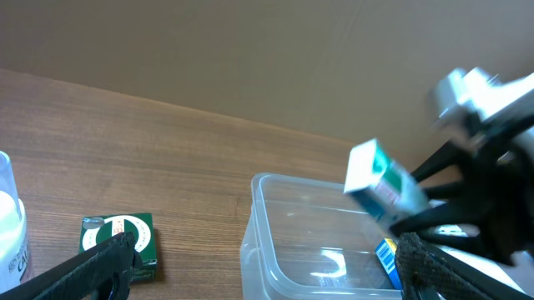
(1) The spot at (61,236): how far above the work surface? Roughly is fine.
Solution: ~0 in
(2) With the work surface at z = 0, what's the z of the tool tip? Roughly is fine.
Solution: ~7 in
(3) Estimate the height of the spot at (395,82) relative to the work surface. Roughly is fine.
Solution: ~7 in
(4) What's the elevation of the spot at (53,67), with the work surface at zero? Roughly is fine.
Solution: ~1 in
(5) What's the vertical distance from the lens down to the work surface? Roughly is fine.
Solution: ~10 in
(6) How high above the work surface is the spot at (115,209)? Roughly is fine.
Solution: ~0 in
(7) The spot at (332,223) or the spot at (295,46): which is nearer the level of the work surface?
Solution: the spot at (332,223)
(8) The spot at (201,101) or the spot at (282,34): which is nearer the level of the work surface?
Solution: the spot at (201,101)
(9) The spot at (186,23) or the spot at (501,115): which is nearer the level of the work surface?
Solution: the spot at (186,23)
